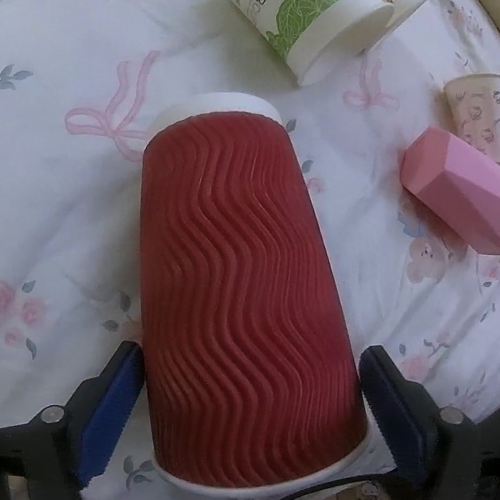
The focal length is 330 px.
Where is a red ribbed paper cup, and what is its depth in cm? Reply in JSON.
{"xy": [256, 399], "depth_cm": 8.1}
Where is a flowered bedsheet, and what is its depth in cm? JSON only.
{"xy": [31, 57], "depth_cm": 11.4}
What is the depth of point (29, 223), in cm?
11.8
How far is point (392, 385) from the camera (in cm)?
8.4
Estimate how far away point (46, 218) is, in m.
0.122
